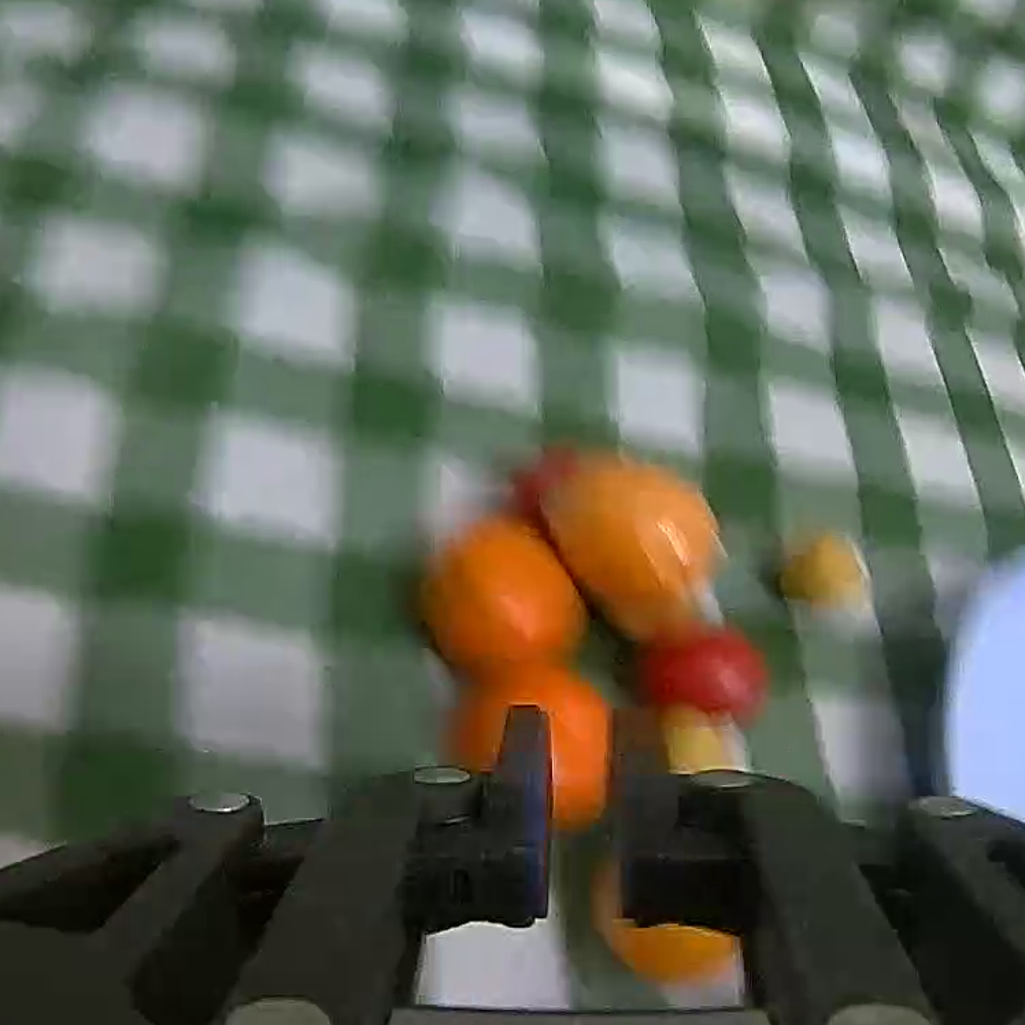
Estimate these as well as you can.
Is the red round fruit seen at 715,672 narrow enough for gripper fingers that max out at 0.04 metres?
Yes
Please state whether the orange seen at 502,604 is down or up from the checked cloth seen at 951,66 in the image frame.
Down
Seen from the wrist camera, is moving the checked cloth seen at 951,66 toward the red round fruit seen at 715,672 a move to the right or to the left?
Left
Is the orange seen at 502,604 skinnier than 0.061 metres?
Yes
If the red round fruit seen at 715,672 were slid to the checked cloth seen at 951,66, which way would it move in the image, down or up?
Up
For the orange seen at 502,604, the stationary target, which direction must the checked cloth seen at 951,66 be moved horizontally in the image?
Left
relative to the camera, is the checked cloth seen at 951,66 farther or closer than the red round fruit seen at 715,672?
Farther
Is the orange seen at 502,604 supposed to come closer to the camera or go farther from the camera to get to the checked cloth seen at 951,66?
Farther
